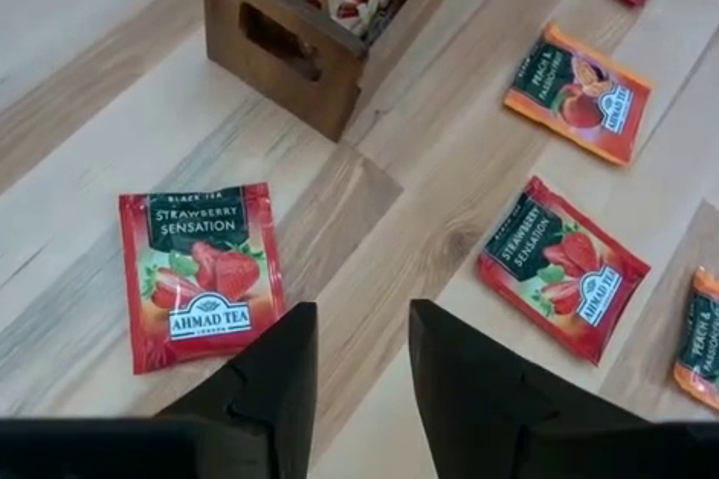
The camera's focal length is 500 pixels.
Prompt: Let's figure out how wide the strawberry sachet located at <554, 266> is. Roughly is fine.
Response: approximately 0.07 m

